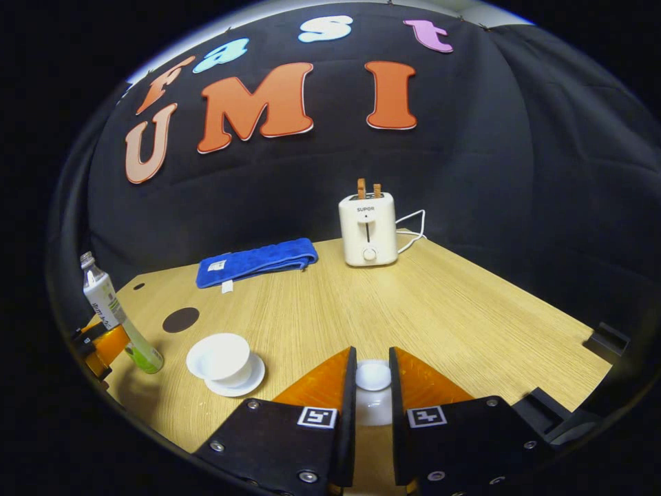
**Question:** Say the depth of the cup @ (222, 356).
**Answer:** From where the picture was taken, the cup @ (222, 356) is about 7.6 in away.

**Question:** For this image, determine the depth of the folded blue cloth @ (257, 260).
**Answer:** Measured from the camera, the folded blue cloth @ (257, 260) is 23.9 in away.

**Question:** For this image, determine the depth of the point at (427, 355).
**Answer:** Seen from the camera, the point at (427, 355) lies at a depth of 8.3 in.

**Question:** What's the z-distance of the wooden table @ (450, 309) from the camera?
**Answer:** In camera coordinates, the wooden table @ (450, 309) has a depth of 11.5 in.

**Question:** Tell me the distance from the viewpoint to the white toaster @ (368, 229).
**Answer:** Along the camera's viewing axis, the white toaster @ (368, 229) is 19.2 in out.

**Question:** Is the gap between the camera and the white lid @ (374, 377) smaller than 8 in?
**Answer:** Yes

**Question:** Tell which is farther away: the point at (395, 331) or the point at (439, 270).
**Answer:** Comparing the point at (439, 270) and the point at (395, 331), the more distant object is the point at (439, 270).

